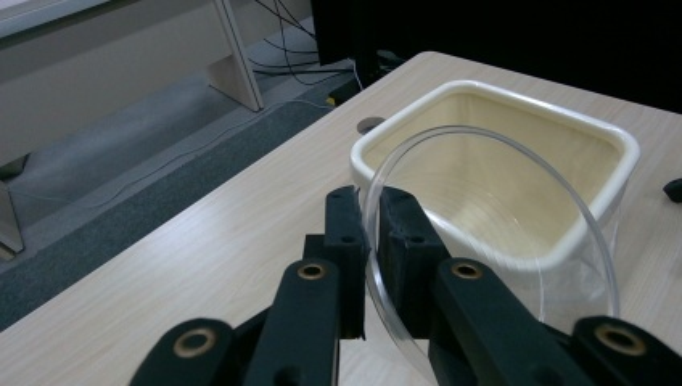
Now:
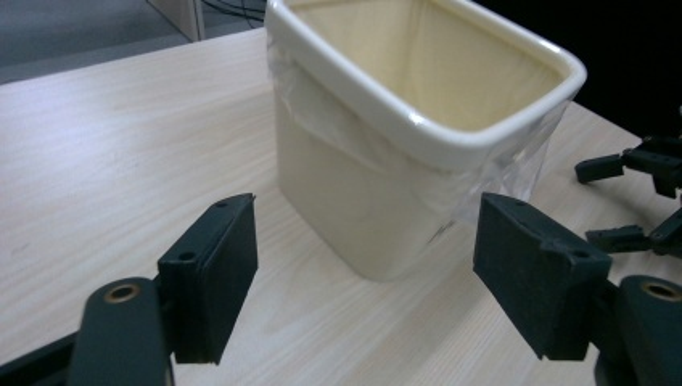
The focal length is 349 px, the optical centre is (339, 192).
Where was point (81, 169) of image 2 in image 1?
[226, 290]
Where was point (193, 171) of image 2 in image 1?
hidden
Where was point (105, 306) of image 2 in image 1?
on the gripper
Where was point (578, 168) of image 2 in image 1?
[667, 189]
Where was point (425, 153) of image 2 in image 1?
[507, 279]
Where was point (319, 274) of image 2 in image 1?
hidden
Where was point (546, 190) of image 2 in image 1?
[635, 218]
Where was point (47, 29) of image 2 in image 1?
[143, 134]
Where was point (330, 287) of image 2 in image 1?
hidden
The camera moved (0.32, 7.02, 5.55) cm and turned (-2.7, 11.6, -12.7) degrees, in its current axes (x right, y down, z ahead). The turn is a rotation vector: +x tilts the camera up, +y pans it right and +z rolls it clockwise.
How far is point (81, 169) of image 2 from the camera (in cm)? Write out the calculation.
Same point in image 1: (226, 290)
Lens distortion: small
With the camera's turn undone = (226, 290) rotated by (2.7, -11.6, 12.7) degrees = (124, 244)
Disparity in y = 244 - 169 = 75 px
Pixels from centre = 244 - 192 = 52 px
Depth = (focal length * move down - pixels from centre * move ahead) / disparity = (349 * 7.02 - 52 * 5.55) / 75 = (2449.98 - 288.6) / 75 = 2161.38 / 75 = 28.8 cm
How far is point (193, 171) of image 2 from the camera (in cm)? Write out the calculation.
Same point in image 1: hidden, so can't triangulate
Depth by eye ≈ 30.4 cm
